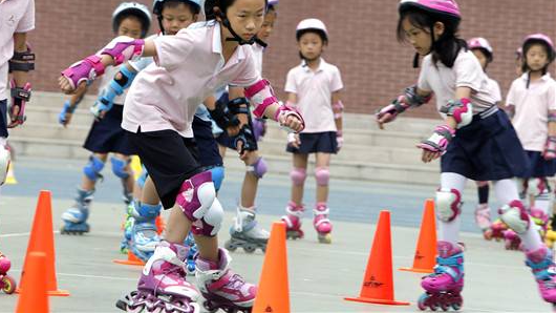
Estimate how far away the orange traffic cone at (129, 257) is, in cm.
1491.4
